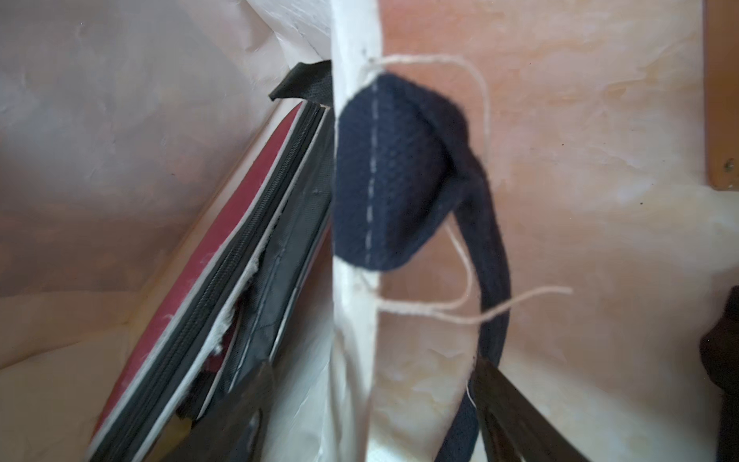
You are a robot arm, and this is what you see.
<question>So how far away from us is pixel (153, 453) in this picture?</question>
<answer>The range from the camera to pixel (153, 453) is 5.3 in.</answer>
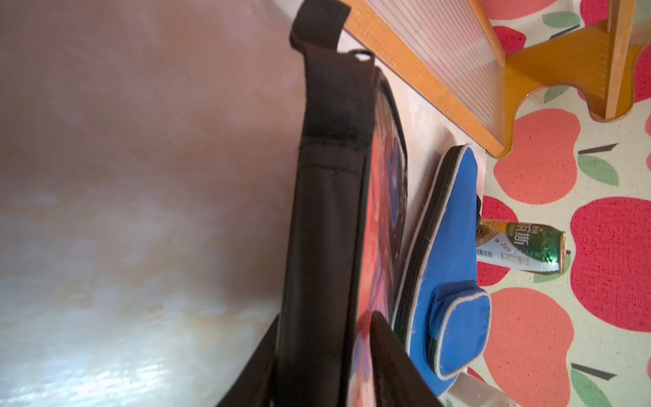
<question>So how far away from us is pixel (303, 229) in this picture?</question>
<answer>The range from the camera to pixel (303, 229) is 2.4 in.</answer>
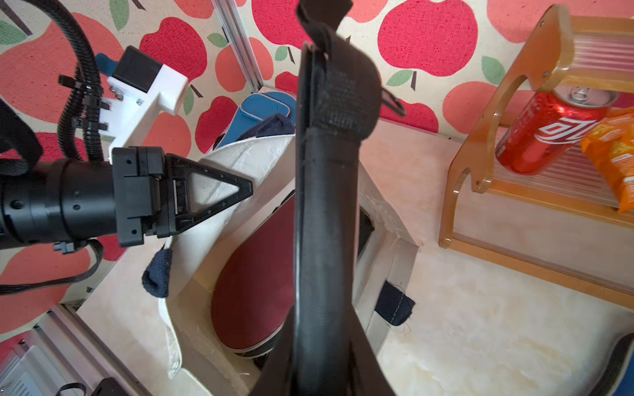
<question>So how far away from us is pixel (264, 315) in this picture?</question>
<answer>The range from the camera to pixel (264, 315) is 12.0 in.</answer>
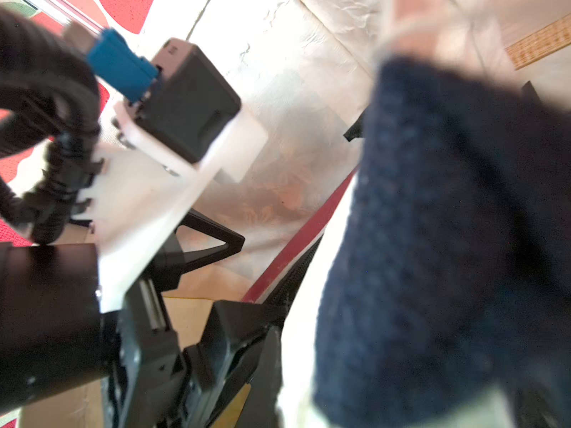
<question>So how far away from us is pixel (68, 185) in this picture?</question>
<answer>The range from the camera to pixel (68, 185) is 3.2 in.</answer>
